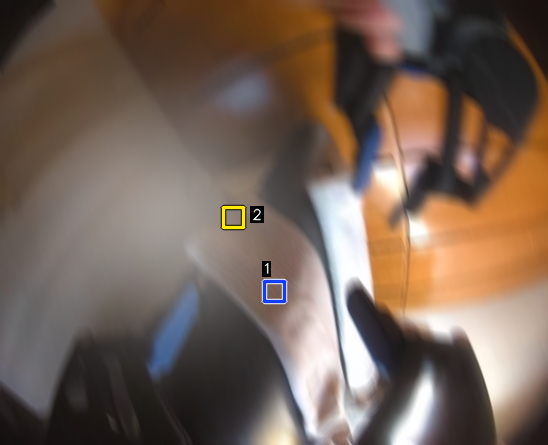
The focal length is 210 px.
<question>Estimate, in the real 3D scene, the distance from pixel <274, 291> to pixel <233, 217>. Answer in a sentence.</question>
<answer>The Euclidean distance from pixel <274, 291> to pixel <233, 217> measures 6.9 centimetres.</answer>
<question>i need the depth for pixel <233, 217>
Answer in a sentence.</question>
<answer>The depth of pixel <233, 217> is 16.5 centimetres.</answer>
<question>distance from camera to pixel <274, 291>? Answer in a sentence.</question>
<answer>Relative to the camera, pixel <274, 291> sits at a depth of 12.9 centimetres.</answer>
